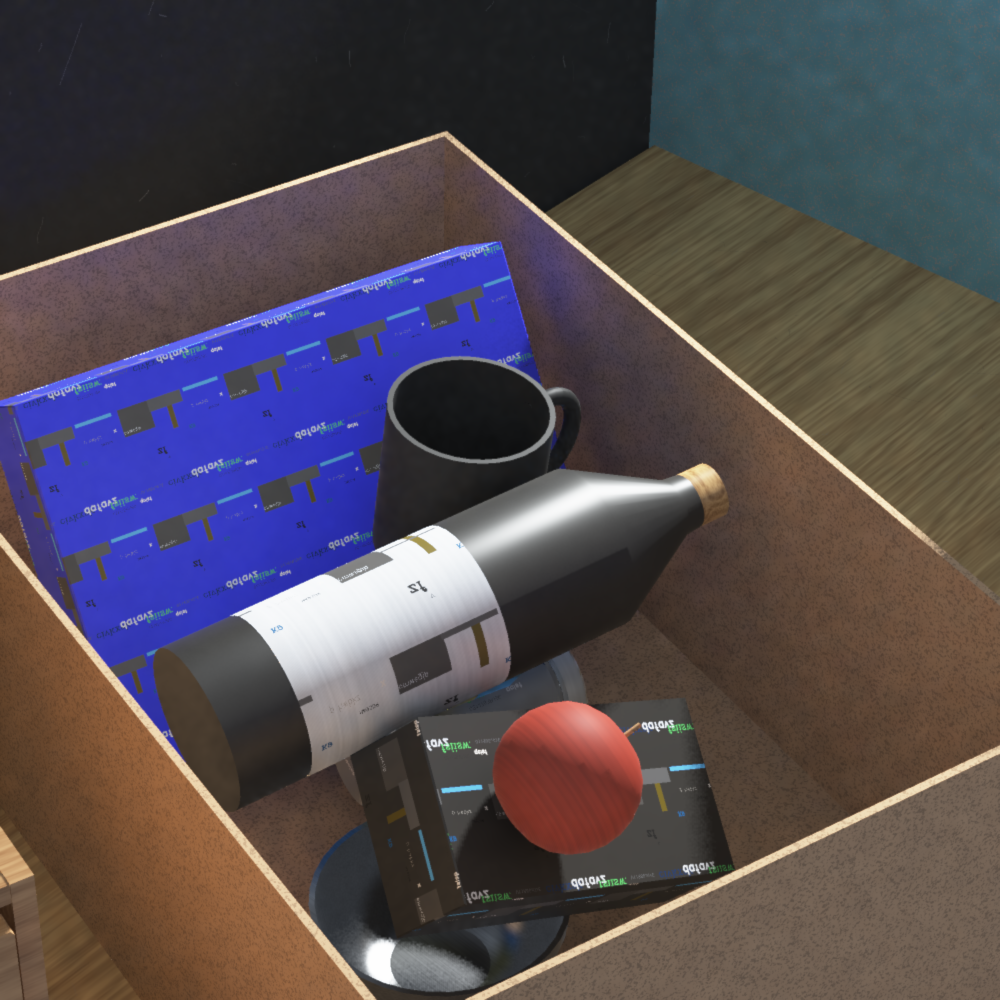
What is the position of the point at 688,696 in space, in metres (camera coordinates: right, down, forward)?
(0.110, 0.114, 1.717)

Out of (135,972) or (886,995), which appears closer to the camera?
(886,995)

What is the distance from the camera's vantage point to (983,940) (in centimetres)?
145.4

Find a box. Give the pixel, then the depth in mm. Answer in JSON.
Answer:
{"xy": [491, 863], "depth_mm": 1414}

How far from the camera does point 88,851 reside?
4.999ft

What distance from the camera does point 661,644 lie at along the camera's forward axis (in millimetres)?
1753

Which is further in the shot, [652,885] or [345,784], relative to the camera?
[345,784]

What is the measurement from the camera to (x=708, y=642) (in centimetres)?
171.6

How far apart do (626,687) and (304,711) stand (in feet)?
1.134

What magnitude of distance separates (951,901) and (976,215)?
72.5 cm

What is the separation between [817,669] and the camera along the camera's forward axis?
1.620 meters

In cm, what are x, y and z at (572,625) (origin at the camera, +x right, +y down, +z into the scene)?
(3.7, 6.3, 149.0)

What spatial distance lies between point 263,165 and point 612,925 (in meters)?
0.563

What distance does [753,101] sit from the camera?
6.921 feet

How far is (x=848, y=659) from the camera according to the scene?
5.213 feet

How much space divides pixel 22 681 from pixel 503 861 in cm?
28.1

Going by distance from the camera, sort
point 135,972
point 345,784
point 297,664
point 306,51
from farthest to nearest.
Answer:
point 306,51 → point 345,784 → point 135,972 → point 297,664

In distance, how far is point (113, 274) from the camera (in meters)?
1.702
